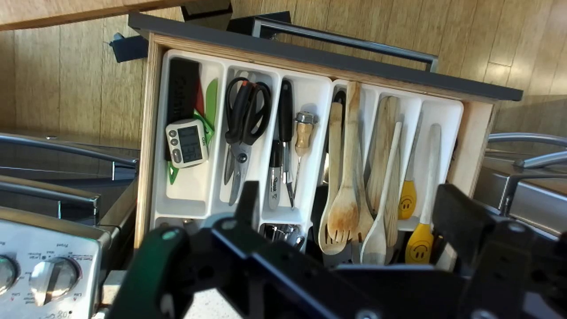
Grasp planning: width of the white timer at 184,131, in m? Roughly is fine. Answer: 0.06m
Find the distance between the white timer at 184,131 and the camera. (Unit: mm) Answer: 552mm
